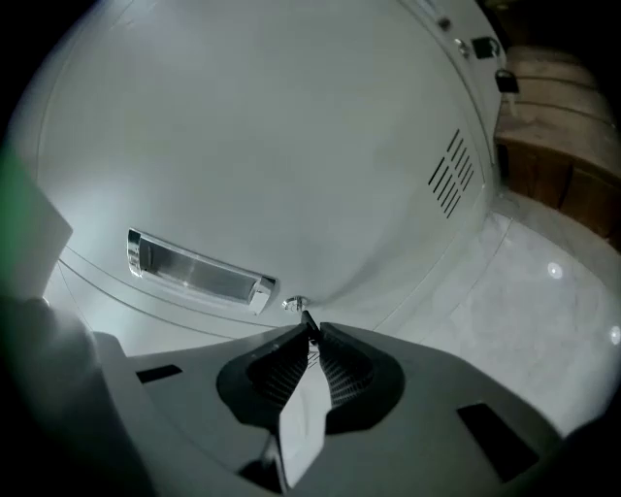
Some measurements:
Has the surface at x=246, y=214 got more than 4.7cm of space between it and the camera? Return a boolean. Answer: True
At what distance from the camera does the recessed metal handle appear? Answer: 10.7cm.
Depth reading at the surface at x=199, y=263? Answer: 10.4cm.
